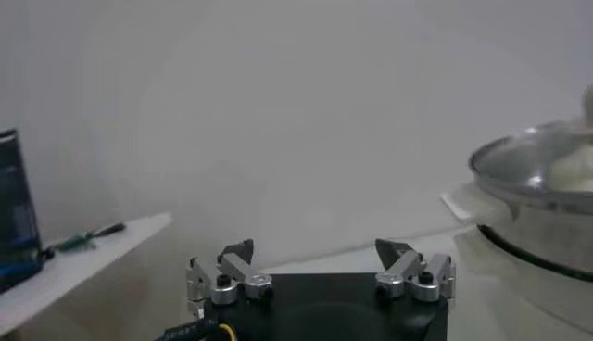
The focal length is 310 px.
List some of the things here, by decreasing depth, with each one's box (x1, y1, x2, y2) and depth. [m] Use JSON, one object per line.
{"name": "black laptop screen", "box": [0, 131, 41, 291], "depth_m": 0.596}
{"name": "white electric cooking pot", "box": [443, 86, 593, 333], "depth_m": 0.249}

